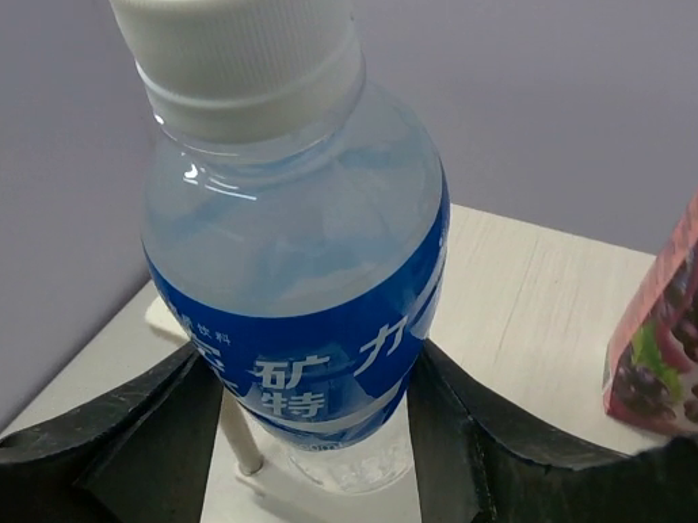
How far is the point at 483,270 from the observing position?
382 millimetres

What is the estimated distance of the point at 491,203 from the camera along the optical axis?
587 millimetres

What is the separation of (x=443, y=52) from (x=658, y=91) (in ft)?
0.591

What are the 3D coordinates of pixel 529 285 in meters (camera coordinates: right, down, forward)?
(0.124, 0.017, 0.370)

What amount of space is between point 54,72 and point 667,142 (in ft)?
2.168

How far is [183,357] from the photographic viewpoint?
0.117 metres

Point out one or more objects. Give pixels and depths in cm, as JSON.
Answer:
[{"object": "board", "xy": [540, 306], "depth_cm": 35.8}, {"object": "bottle", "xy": [296, 252], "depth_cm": 7.9}]

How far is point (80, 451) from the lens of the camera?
0.217 feet

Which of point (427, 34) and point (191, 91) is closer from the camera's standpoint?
point (191, 91)

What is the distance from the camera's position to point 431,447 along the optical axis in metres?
0.105

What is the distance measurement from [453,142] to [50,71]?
1.581 feet

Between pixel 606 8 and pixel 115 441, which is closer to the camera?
pixel 115 441

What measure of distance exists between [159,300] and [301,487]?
0.956 ft

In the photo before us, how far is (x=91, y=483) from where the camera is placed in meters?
0.068

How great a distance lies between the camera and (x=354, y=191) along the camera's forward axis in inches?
3.18

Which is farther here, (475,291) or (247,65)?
(475,291)

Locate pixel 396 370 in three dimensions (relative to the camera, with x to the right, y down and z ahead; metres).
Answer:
(0.009, 0.022, 0.107)

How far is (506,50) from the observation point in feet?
1.529
